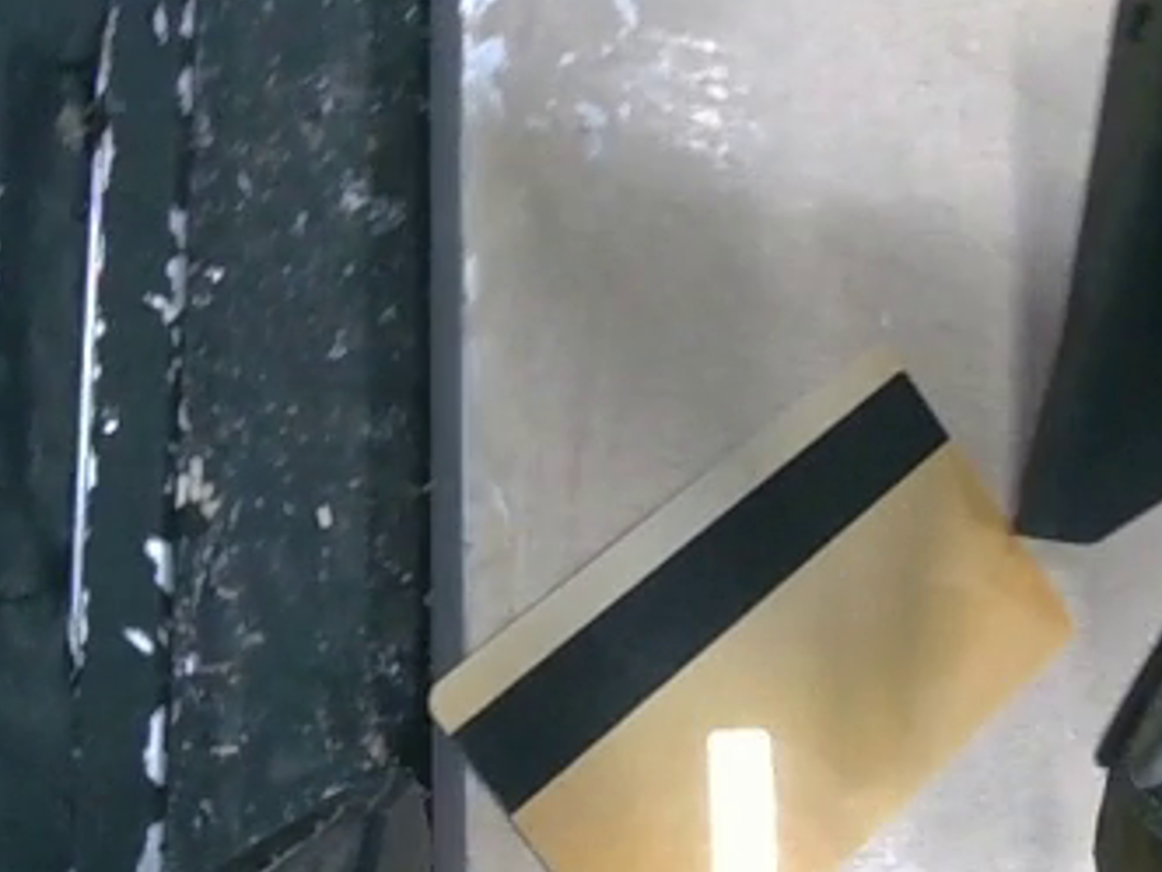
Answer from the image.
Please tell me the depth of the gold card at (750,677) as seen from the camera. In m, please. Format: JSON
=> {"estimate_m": 0.206}
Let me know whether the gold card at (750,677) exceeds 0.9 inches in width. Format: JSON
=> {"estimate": true}
